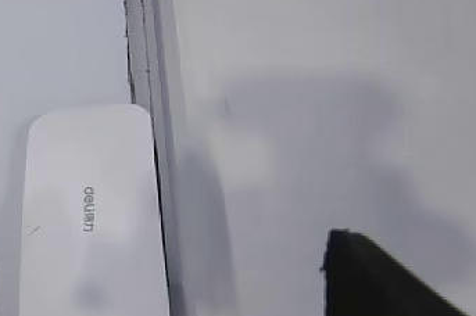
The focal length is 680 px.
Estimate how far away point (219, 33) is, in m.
0.413
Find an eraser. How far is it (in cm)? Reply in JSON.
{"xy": [96, 237], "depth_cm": 29.1}
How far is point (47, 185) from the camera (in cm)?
31.2
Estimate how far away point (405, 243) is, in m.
0.330
